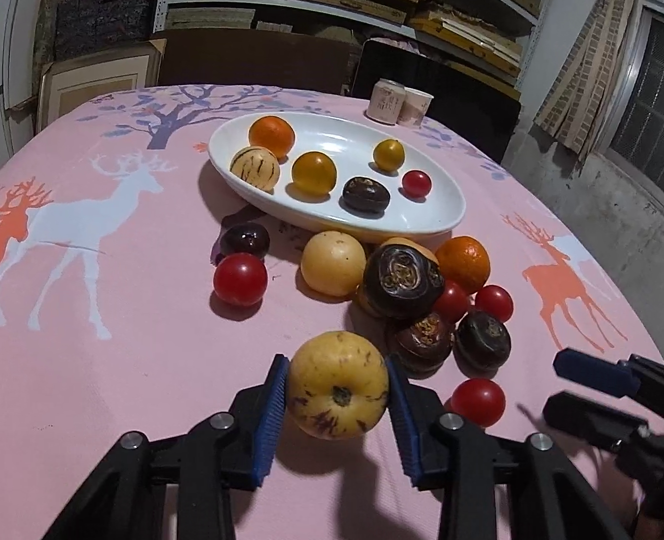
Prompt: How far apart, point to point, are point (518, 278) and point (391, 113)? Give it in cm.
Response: 44.1 cm

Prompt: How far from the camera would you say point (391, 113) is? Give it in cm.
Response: 56.2 cm

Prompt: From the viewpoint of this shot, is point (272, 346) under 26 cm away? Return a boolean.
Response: true

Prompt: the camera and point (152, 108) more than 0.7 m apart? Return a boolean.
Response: false

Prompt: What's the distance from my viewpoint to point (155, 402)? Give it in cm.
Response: 11.6 cm

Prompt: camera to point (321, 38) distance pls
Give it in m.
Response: 1.088 m

